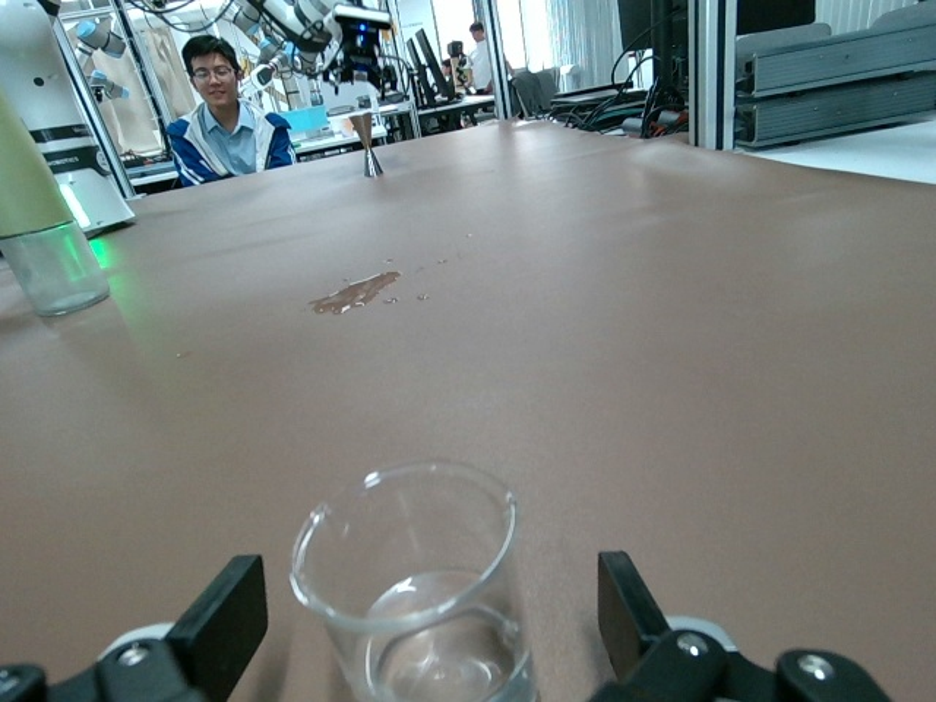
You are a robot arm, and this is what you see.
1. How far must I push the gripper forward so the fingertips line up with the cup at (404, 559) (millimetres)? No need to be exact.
30 mm
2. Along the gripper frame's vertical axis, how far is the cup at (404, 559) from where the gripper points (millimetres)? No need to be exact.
down: 15 mm
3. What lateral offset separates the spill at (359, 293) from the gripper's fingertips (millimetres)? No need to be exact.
left: 80 mm
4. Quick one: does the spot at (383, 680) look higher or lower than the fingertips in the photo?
lower
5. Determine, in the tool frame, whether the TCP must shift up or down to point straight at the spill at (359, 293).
up
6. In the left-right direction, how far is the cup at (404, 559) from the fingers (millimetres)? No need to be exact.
left: 12 mm
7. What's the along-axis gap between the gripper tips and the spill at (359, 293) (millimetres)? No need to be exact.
319 mm
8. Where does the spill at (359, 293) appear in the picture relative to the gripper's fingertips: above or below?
above
